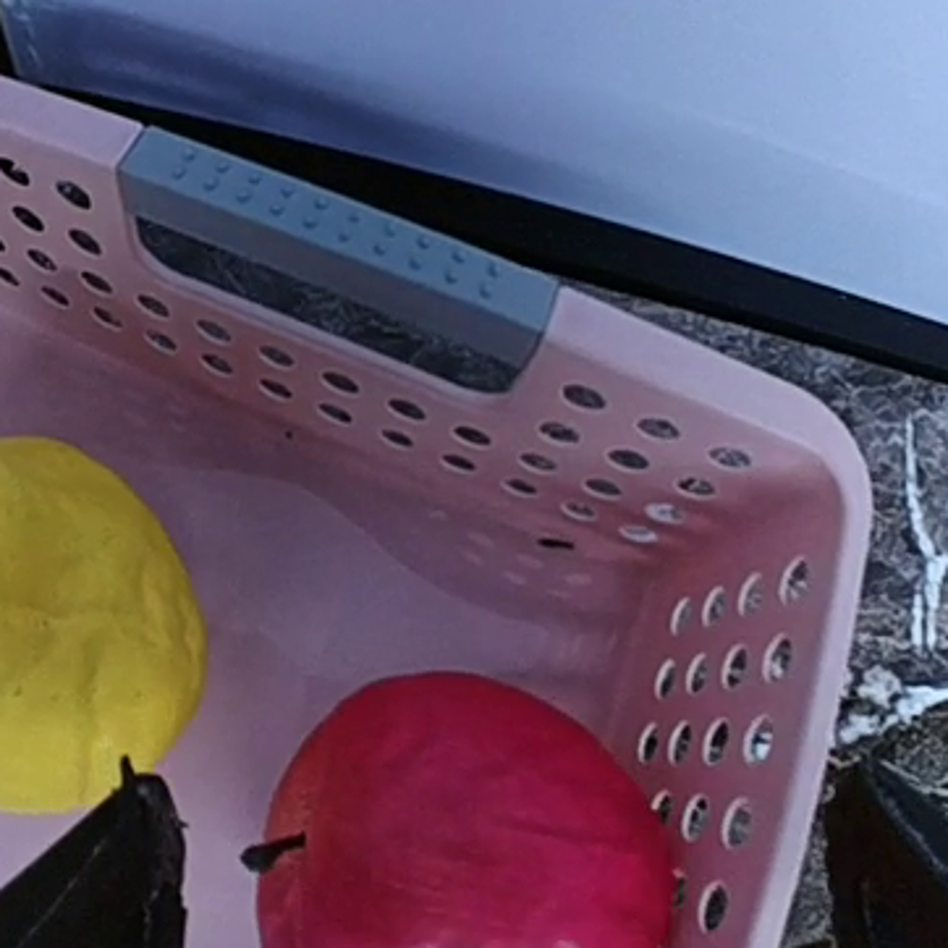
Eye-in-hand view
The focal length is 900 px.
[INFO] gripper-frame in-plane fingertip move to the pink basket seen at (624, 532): right 1.1 inches / down 1.3 inches
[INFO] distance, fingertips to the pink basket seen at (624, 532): 4.4 inches
